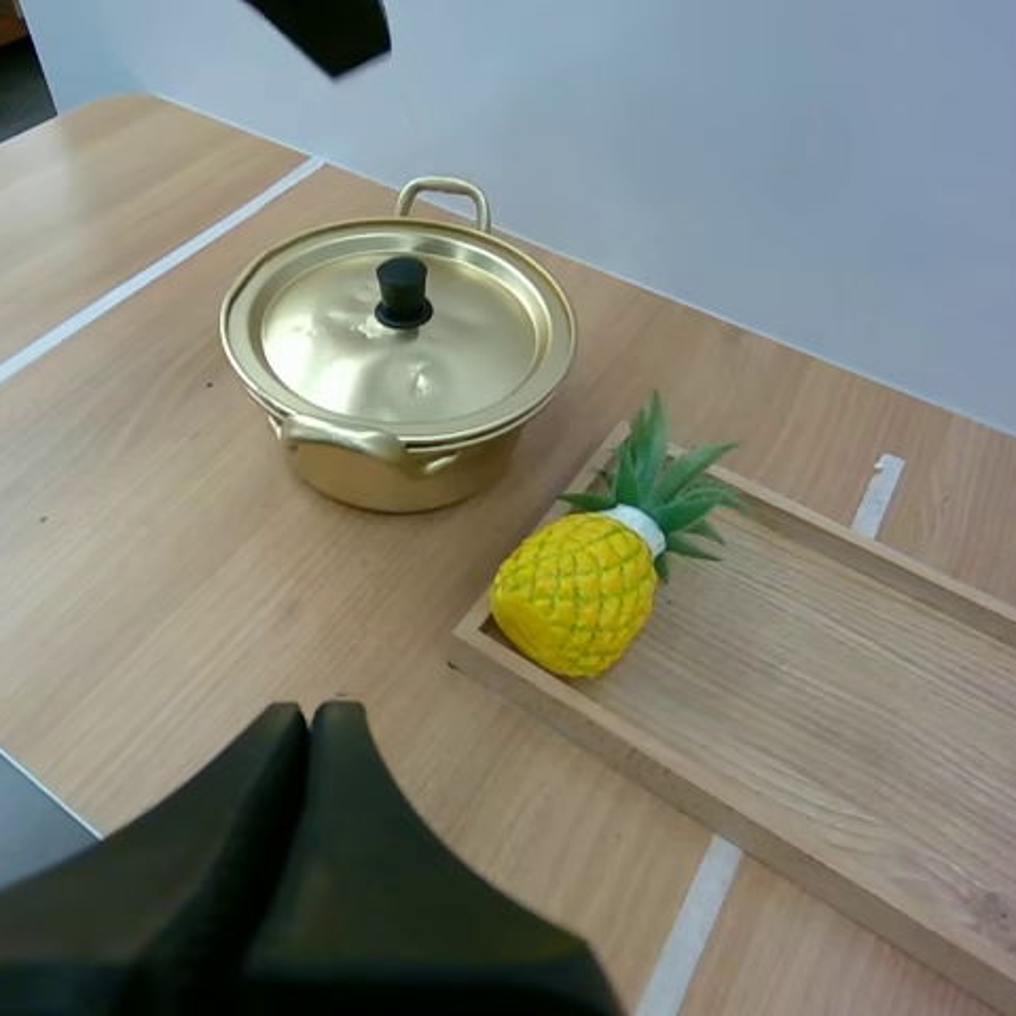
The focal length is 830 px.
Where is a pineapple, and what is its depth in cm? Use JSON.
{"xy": [572, 597], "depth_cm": 31.0}
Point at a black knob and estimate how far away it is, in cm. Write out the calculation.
Pixel: (403, 276)
Edges: (404, 257), (404, 327)
Size in pixels = 327 − 257 = 70 px
Real size ≈ 3.1 cm
Depth = focal length × real size ÷ size in pixels = 830 × 3.1 ÷ 70 = 36.8 cm
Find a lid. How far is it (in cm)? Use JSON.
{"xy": [415, 329], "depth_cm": 38.5}
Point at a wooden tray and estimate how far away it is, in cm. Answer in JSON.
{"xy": [839, 708], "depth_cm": 34.3}
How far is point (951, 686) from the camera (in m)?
0.35
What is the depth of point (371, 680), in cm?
35.6
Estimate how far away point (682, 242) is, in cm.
50.4
